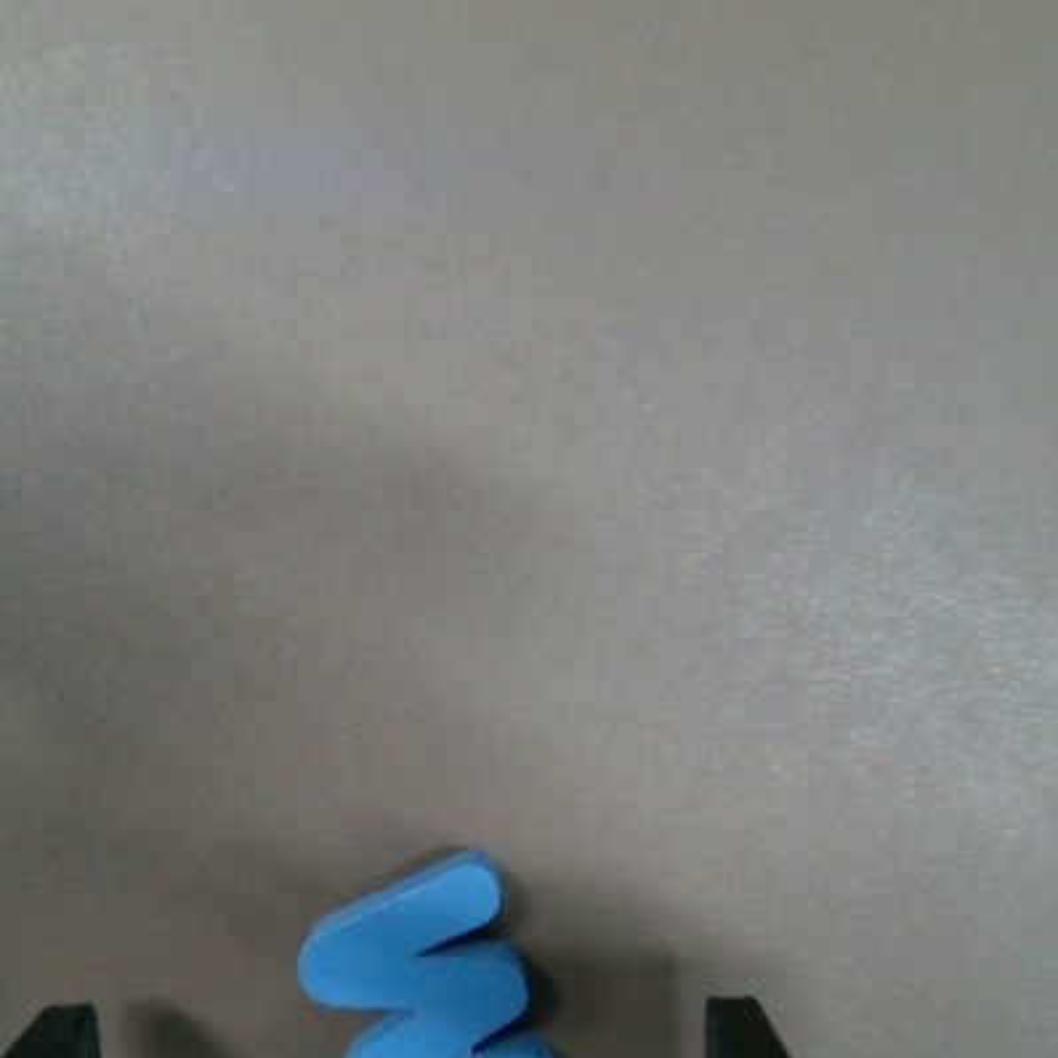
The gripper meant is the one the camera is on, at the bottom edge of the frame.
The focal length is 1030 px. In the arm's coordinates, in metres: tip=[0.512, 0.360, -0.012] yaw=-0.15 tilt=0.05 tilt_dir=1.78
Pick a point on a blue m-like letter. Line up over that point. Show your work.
Blue m-like letter: pixel (381, 955)
Where the gripper would land: (405, 1016)
Error right in the image ≈ -0.002 m
Error up in the image ≈ 0.015 m
Image right, in the arm's axes = (cos(yaw), sin(yaw)) = (cos(-0.15), sin(-0.15)) = (0.989, -0.149)
Image up, in the arm's axes = (-sin(yaw), cos(yaw)) = (0.149, 0.989)
Move = error right × image right + error up × image up = -0.002 × (0.989, -0.149) + 0.015 × (0.149, 0.989) = (0.000, 0.015) m
New position = tip + move = (0.512, 0.360) + (0.000, 0.015) = (0.512, 0.375) m
Length of the move = √(0.000² + 0.015²) = 0.015 m
Lined up already (within 0.02 m)? 0.015 < 0.02, so yes
